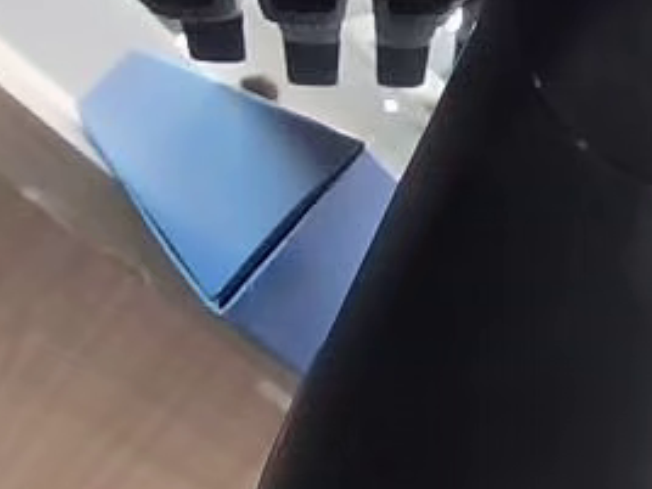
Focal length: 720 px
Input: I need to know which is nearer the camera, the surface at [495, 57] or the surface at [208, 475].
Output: The surface at [495, 57]
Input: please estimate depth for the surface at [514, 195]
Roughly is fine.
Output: 5 cm
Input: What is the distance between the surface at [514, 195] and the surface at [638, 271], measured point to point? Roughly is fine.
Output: 1 cm
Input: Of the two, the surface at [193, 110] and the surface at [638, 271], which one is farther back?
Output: The surface at [193, 110]
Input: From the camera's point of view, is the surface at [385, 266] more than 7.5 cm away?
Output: No
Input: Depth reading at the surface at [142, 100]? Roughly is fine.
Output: 19 cm
